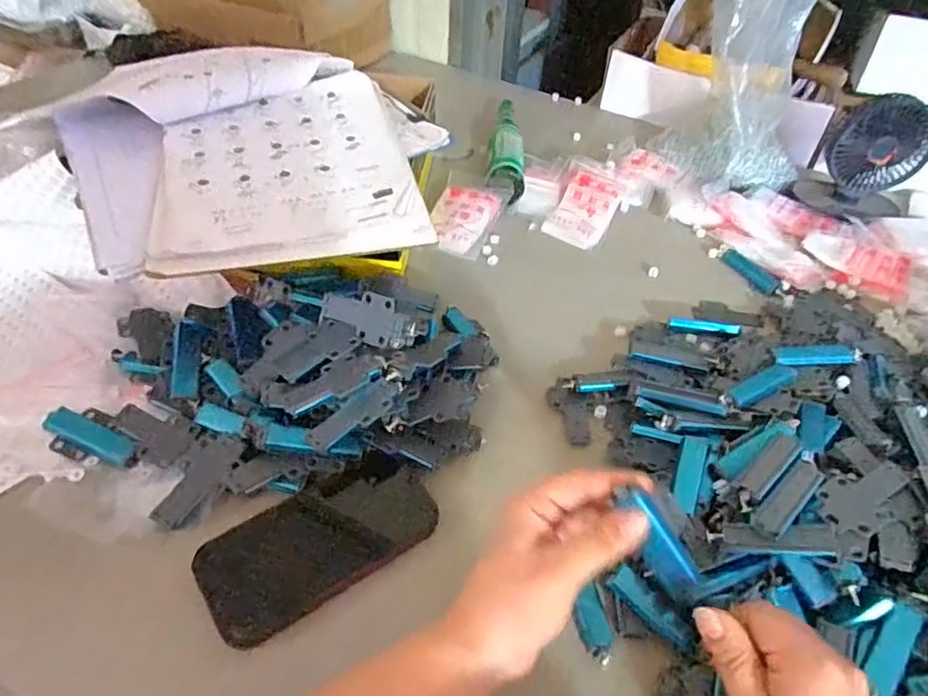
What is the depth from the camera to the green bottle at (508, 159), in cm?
84.1
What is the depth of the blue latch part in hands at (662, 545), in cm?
33.5
